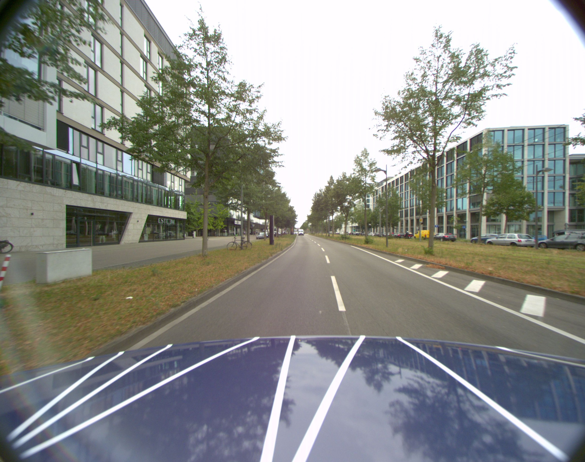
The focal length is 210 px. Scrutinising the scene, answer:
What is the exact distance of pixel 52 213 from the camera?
15031 mm

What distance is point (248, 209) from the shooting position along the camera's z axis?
16814 millimetres

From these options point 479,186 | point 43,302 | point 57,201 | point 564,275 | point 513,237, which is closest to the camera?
point 43,302

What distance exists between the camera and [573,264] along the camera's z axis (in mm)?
8759

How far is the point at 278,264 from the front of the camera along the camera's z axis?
10.5 metres

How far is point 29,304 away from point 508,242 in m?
30.3

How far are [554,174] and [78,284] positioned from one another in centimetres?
7456

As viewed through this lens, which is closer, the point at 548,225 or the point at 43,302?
the point at 43,302

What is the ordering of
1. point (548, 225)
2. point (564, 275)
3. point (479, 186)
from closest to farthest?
point (564, 275), point (479, 186), point (548, 225)

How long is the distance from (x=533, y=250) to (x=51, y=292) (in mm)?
26491

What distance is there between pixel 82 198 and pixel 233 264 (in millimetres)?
17121

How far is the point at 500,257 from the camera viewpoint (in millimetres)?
11151

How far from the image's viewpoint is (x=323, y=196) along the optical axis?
1549 inches

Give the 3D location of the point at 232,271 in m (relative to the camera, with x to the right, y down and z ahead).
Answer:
(-2.33, 1.43, 7.80)

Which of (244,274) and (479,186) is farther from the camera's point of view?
(479,186)

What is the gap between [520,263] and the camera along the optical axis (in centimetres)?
905

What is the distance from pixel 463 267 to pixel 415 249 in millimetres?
7631

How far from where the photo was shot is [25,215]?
13605mm

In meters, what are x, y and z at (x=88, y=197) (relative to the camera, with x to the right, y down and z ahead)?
(-17.60, -3.11, 17.60)

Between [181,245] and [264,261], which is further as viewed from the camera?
[181,245]

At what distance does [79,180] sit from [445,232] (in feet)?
240

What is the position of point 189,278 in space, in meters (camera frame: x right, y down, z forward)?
(-3.43, 1.47, 6.75)

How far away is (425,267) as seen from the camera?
8.81 m
